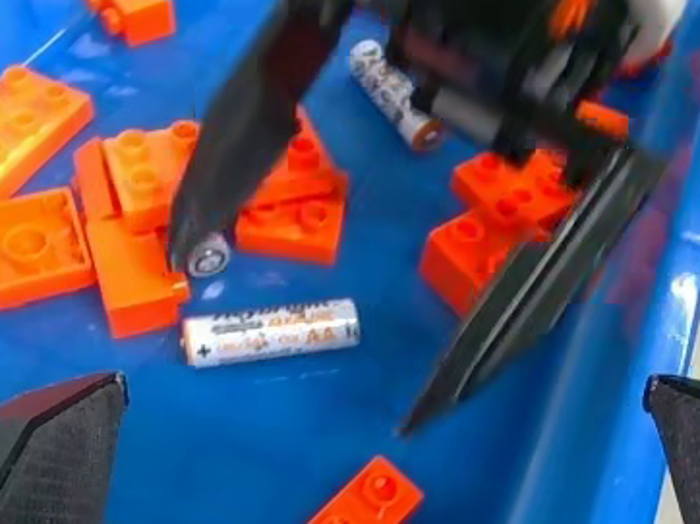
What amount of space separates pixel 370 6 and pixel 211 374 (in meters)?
0.099

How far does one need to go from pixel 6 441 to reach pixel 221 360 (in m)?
0.126

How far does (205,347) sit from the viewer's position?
0.631 ft

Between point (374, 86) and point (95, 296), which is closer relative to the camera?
point (95, 296)

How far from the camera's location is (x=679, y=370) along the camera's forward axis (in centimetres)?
15.4

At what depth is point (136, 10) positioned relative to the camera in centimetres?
27.0

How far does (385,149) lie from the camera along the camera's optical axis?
0.257 metres

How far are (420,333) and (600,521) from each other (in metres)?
0.093

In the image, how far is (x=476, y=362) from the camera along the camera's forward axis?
155 mm

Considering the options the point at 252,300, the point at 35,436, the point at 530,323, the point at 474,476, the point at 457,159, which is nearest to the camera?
the point at 35,436

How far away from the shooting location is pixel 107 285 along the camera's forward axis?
19.7cm

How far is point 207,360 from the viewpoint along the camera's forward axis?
7.66 inches

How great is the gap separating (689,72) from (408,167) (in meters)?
0.090

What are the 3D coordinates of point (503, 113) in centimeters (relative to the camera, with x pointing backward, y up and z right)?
(-17.0, 3.2, 3.3)

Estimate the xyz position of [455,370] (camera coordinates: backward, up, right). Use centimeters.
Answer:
(-15.6, -2.2, 2.1)

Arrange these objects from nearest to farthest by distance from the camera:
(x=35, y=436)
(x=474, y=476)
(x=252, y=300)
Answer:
(x=35, y=436), (x=474, y=476), (x=252, y=300)

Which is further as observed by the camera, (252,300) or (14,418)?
(252,300)

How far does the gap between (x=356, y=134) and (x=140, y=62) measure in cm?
8.2

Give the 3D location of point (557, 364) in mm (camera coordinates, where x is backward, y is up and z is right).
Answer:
(-210, -28, 57)

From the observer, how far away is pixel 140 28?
0.902 ft

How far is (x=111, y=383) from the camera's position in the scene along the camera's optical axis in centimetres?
9.4

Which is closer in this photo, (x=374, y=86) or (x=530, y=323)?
(x=530, y=323)

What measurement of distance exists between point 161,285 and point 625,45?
125 mm
